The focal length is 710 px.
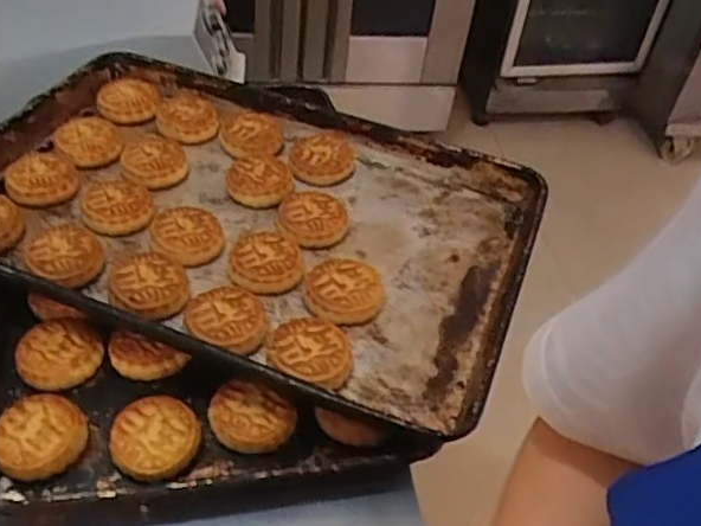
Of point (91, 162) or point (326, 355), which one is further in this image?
point (91, 162)

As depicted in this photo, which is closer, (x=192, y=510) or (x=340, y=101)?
(x=192, y=510)

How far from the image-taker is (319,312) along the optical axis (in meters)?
0.683

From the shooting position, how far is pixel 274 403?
2.095 feet

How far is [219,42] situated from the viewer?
124.1 cm

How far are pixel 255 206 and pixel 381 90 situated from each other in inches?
60.16

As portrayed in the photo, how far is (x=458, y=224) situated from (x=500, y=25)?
1.630 m

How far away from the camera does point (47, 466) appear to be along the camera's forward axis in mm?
583

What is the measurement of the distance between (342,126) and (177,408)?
0.413m

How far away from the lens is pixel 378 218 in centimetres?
81.1

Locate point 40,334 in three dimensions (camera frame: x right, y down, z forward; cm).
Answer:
(-29.7, 6.9, 66.9)

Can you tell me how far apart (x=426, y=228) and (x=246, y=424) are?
0.316 metres

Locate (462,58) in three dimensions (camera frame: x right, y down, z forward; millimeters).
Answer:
(336, -615, 2174)

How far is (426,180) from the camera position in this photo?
86.1cm

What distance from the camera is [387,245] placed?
0.782 metres

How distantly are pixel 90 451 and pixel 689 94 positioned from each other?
6.668ft

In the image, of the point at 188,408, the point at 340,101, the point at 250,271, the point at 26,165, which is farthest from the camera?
the point at 340,101

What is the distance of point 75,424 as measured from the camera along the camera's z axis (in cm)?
60.4

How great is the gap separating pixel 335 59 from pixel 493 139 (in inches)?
23.97

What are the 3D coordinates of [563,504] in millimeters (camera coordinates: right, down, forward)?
(104, 119, 358)

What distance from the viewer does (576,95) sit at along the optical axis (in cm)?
233.2

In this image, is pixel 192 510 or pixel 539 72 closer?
pixel 192 510

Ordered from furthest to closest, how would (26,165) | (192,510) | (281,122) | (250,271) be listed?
(281,122) > (26,165) > (250,271) > (192,510)
